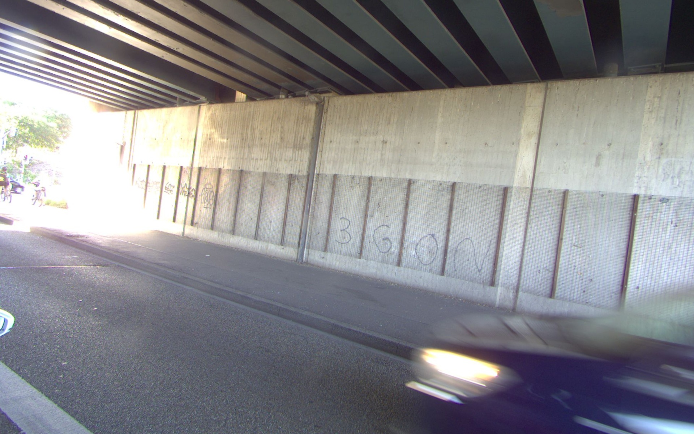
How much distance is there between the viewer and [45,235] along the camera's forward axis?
33.0 ft

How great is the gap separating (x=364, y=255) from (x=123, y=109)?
15556mm

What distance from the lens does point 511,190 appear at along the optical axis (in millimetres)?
7273

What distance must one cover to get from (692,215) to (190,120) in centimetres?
1385

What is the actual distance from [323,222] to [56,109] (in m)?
84.6

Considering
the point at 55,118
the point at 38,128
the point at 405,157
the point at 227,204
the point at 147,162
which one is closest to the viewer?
the point at 405,157

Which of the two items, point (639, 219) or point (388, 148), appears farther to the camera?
point (388, 148)

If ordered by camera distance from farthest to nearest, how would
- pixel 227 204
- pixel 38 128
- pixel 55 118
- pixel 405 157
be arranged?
pixel 55 118 → pixel 38 128 → pixel 227 204 → pixel 405 157

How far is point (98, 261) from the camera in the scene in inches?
307

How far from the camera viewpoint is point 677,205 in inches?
234

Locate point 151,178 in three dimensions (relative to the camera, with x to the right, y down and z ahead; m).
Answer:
(-7.75, -1.81, 14.01)

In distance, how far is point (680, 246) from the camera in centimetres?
591

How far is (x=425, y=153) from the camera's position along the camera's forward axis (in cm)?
827

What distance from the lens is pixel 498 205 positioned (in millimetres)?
7387

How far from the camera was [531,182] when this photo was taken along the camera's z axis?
7.15 meters

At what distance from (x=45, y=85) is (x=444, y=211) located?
17.5m

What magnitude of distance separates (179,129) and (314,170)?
660cm

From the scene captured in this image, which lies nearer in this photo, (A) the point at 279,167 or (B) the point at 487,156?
(B) the point at 487,156

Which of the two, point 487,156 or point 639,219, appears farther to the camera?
point 487,156

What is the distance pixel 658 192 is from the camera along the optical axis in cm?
606

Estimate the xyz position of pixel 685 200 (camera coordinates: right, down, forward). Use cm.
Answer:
(558, -41, 590)

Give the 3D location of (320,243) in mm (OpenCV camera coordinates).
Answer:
(-750, 440, 9644)

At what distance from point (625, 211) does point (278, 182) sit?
8245mm
